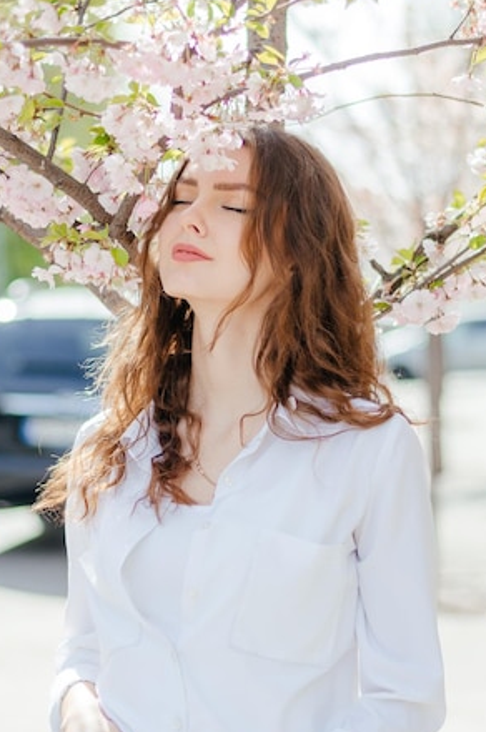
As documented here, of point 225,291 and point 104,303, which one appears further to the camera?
point 104,303

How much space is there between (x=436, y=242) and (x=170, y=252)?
67 centimetres

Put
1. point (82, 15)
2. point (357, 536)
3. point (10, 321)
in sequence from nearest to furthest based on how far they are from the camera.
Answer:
1. point (357, 536)
2. point (82, 15)
3. point (10, 321)

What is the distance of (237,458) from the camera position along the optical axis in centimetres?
211

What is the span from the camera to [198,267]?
7.16 ft

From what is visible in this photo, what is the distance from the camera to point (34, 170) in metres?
2.42

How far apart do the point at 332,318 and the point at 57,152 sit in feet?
2.37

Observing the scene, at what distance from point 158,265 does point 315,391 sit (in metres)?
0.34

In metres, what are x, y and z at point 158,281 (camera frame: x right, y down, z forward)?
(-0.14, -0.14, 2.45)

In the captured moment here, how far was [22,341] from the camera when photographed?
32.1ft

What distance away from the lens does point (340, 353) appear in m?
2.25

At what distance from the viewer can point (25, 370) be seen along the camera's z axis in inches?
378

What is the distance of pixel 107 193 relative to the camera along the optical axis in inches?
95.6

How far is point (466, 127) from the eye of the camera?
514 inches

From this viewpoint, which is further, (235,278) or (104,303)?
(104,303)

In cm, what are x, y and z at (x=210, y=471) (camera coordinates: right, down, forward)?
(-5, 15, 218)

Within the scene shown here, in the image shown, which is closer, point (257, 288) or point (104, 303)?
point (257, 288)

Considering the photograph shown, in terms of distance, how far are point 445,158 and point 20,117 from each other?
1096 cm

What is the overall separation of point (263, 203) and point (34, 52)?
412mm

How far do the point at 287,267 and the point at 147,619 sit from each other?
557mm

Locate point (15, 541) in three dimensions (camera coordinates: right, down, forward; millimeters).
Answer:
(-1546, 1195, 10134)

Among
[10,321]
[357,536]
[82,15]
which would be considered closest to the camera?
[357,536]

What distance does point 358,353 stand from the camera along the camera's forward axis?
2263 mm
